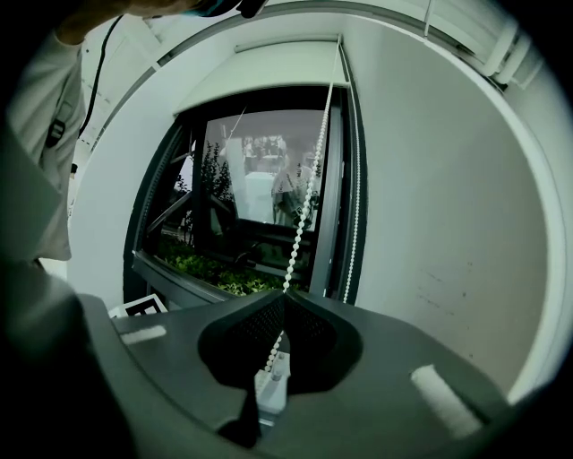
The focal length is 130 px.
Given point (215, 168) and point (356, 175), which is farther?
point (215, 168)

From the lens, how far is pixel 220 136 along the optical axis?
1.783ft

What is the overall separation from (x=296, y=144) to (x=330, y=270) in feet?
1.642

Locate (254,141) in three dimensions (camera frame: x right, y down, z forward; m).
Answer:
(-0.148, -0.381, 0.532)

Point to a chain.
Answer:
(310, 193)

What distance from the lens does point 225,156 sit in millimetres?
568

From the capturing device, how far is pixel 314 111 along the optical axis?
455 millimetres

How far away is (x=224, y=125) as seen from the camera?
52.7cm

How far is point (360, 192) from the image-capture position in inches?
9.21

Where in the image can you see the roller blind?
(269, 67)

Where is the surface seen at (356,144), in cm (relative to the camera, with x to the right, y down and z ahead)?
(15.1, -18.1, 25.2)

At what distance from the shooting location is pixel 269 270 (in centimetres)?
65.3

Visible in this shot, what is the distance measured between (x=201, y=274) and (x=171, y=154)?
27.55 inches

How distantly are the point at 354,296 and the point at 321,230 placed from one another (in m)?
0.137

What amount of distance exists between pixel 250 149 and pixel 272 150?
10.5 centimetres

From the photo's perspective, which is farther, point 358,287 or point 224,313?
point 358,287

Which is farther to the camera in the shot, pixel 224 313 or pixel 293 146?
pixel 293 146

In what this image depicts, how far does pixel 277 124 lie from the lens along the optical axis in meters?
0.497

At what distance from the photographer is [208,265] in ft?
2.742
